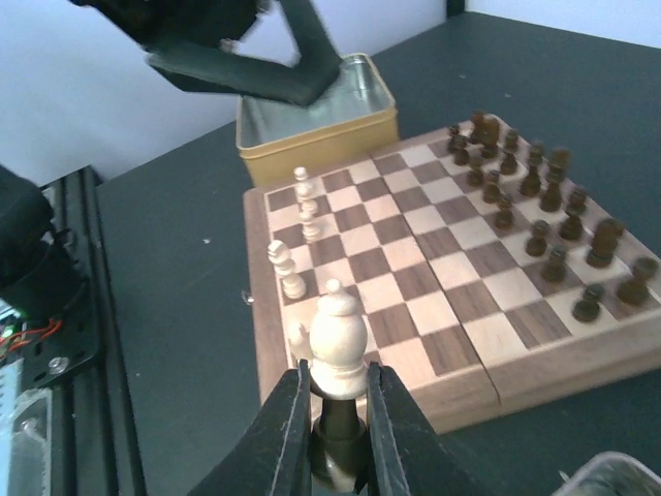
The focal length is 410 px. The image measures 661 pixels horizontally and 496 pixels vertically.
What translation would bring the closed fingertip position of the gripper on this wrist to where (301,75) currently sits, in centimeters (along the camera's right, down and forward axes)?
(-1.0, -8.4, 2.2)

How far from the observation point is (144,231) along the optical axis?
18.92 inches

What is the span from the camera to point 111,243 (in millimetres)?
480

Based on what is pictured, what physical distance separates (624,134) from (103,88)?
2.180ft

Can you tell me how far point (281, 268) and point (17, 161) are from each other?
536 mm

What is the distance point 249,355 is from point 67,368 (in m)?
0.16

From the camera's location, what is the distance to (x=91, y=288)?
0.41 metres

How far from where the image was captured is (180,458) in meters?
0.28

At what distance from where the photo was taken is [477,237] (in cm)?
32.0

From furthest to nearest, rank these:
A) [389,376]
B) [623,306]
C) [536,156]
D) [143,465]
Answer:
[536,156] → [143,465] → [623,306] → [389,376]

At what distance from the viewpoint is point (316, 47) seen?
0.386 ft

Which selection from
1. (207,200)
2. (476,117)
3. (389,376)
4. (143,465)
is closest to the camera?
(389,376)

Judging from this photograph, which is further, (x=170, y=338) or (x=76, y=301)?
(x=76, y=301)

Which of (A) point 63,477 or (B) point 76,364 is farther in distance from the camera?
(B) point 76,364

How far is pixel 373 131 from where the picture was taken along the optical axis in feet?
1.45

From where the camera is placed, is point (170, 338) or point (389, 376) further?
point (170, 338)

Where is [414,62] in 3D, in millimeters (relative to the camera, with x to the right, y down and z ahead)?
(139, -293, 631)

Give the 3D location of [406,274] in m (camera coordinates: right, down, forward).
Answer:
(0.062, 0.019, 0.311)

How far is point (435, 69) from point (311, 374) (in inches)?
24.07

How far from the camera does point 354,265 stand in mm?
330

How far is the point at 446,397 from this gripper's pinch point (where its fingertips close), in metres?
0.17

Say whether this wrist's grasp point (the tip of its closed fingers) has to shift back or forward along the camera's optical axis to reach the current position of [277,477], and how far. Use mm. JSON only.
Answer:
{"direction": "back", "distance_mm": 43}

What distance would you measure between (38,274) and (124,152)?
35.0 centimetres

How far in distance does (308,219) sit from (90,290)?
23.8 centimetres

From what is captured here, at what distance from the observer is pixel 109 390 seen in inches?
13.05

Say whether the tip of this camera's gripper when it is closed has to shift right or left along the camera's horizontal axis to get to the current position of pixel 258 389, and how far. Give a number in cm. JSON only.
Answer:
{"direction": "left", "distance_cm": 5.3}

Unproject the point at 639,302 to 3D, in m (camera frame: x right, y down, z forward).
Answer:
(0.196, 0.033, 0.250)
